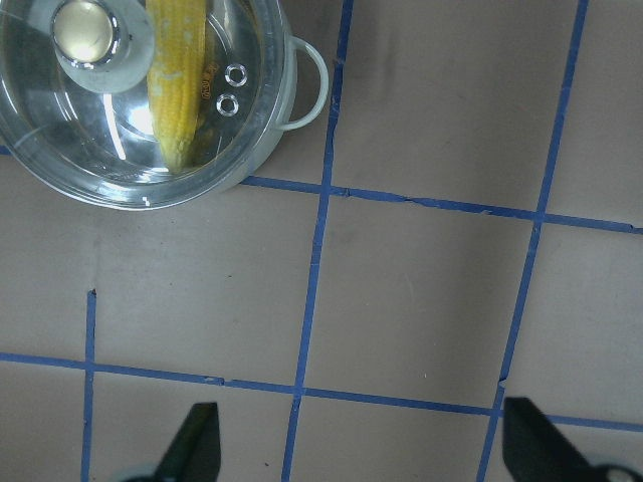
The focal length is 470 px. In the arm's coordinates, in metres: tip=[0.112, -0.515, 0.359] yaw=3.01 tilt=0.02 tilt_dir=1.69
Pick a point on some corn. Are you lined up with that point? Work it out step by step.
Corn: at (175, 74)
Going straight down, the gripper lands at: (333, 251)
Error right in the image ~ -0.131 m
Error up in the image ~ 0.166 m
Image right, in the arm's axes = (cos(yaw), sin(yaw)) = (cos(3.01), sin(3.01)) = (-0.991, 0.131)
Image up, in the arm's axes = (-sin(yaw), cos(yaw)) = (-0.131, -0.991)
Move = error right * image right + error up * image up = -0.131 * (-0.991, 0.131) + 0.166 * (-0.131, -0.991) = (0.108, -0.182) m
Target = tip + move = (0.112, -0.515) + (0.108, -0.182) = (0.220, -0.697) m
Length of the move = sqrt(0.108**2 + (-0.182)**2) = 0.212 m
Lined up (within 0.02 m)? 0.212 >= 0.02, so no
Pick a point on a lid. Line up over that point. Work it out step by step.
Lid: at (133, 64)
Going straight down, the gripper lands at: (333, 251)
Error right in the image ~ -0.138 m
Error up in the image ~ 0.158 m
Image right, in the arm's axes = (cos(yaw), sin(yaw)) = (cos(3.01), sin(3.01)) = (-0.991, 0.131)
Image up, in the arm's axes = (-sin(yaw), cos(yaw)) = (-0.131, -0.991)
Move = error right * image right + error up * image up = -0.138 * (-0.991, 0.131) + 0.158 * (-0.131, -0.991) = (0.116, -0.175) m
Target = tip + move = (0.112, -0.515) + (0.116, -0.175) = (0.228, -0.690) m
Length of the move = sqrt(0.116**2 + (-0.175)**2) = 0.210 m
Lined up before moving (within 0.02 m)? 0.210 >= 0.02, so no
